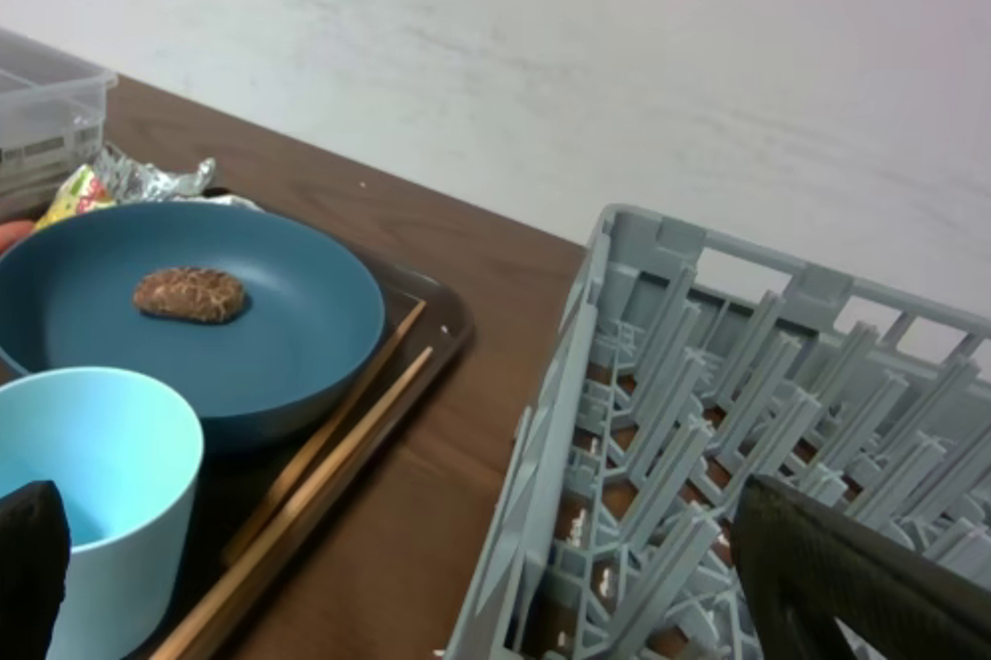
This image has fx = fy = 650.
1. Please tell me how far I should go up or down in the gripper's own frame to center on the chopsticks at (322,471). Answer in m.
0.134 m down
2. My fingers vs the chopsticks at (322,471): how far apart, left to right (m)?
0.041 m to the left
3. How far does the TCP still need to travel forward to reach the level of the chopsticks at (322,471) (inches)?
about 7.0 in
